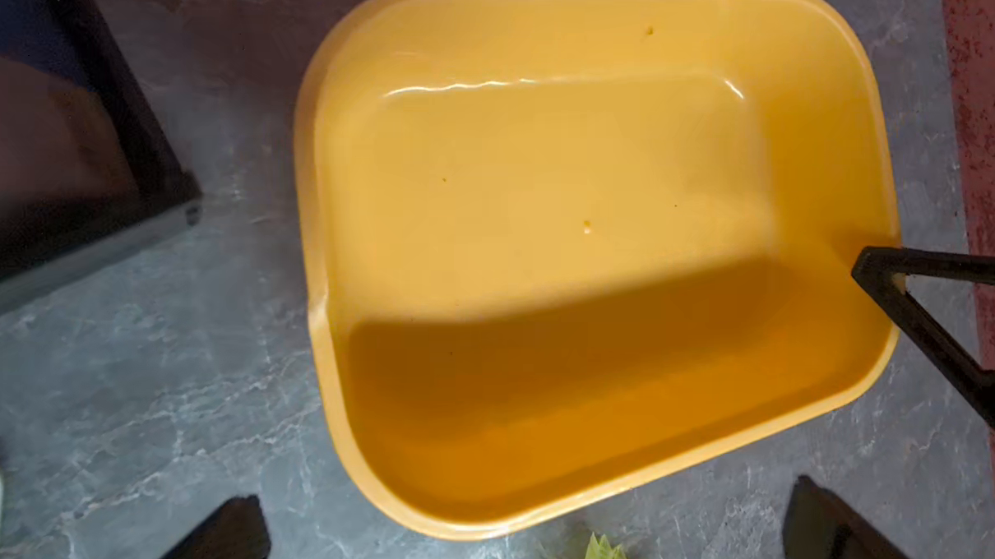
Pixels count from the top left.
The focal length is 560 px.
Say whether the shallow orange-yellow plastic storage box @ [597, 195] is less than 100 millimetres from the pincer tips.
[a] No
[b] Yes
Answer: [a]
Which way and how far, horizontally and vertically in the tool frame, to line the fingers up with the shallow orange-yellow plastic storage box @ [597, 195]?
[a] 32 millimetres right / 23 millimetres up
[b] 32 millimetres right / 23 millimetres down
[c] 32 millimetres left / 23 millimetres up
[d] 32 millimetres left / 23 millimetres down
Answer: [b]
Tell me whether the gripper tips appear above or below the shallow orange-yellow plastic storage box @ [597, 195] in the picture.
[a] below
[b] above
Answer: [a]
